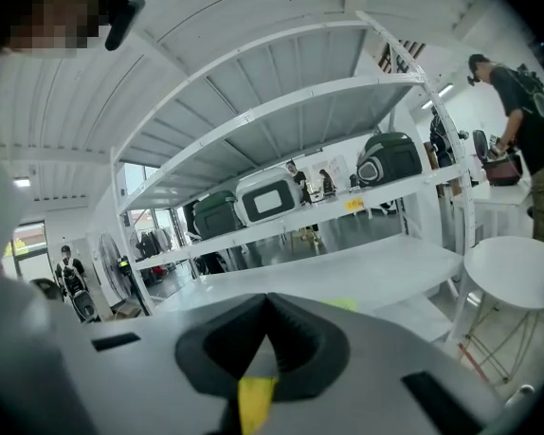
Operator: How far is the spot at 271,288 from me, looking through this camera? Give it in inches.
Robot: ~32.1 inches
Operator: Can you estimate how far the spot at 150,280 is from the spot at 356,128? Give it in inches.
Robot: ~187.0 inches
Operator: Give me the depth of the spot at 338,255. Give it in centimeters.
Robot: ~101.1 centimeters
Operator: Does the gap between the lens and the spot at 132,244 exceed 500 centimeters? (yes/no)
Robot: no
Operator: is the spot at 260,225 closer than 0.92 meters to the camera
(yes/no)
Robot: yes
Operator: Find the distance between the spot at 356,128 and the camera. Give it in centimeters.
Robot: ~82.9 centimeters
